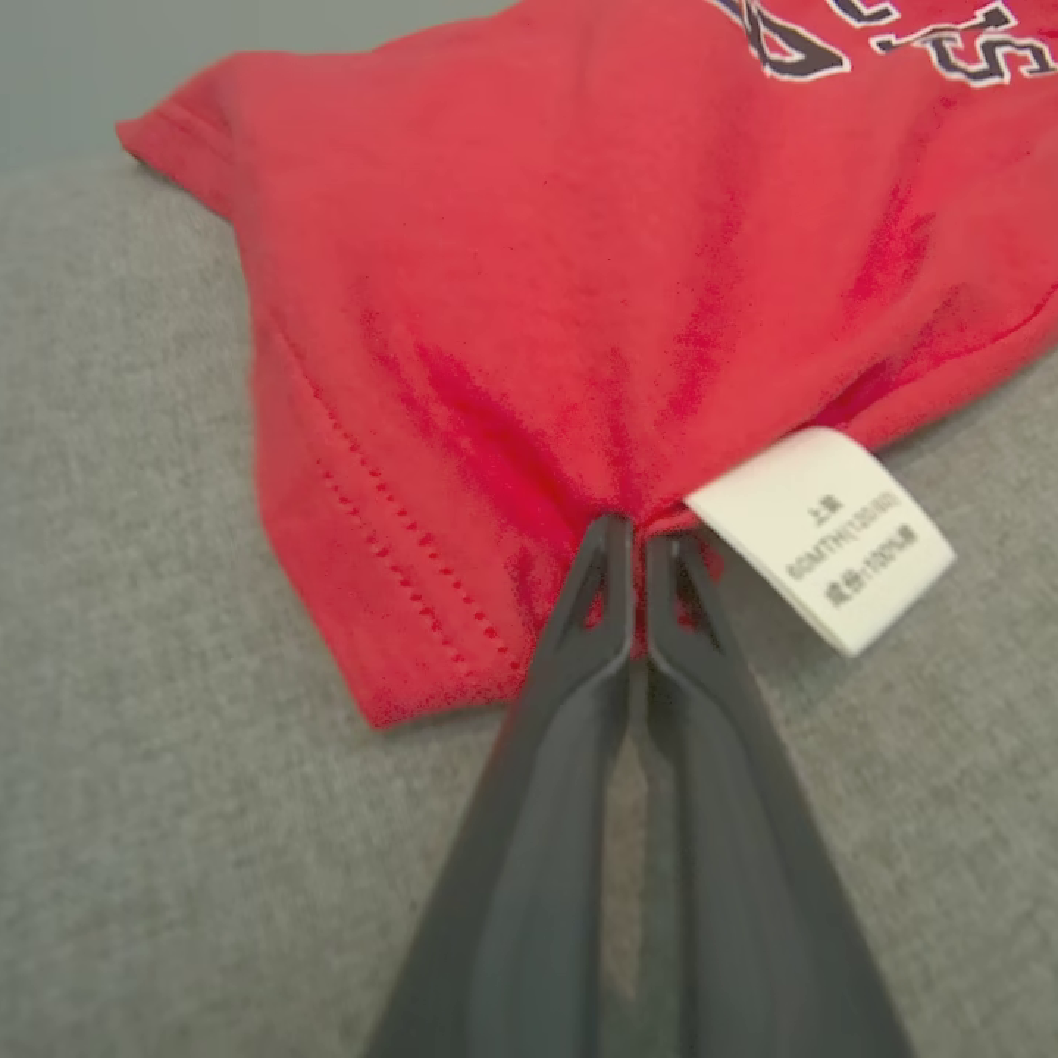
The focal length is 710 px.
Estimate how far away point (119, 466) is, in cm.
11.0
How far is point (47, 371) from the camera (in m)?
0.123
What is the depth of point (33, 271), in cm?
14.2
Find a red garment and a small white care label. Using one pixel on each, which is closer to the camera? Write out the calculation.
Red garment: at (648, 229), depth ≈ 12.7 cm
Small white care label: at (813, 509), depth ≈ 9.3 cm
Depths: 9.3 < 12.7
Closer: small white care label
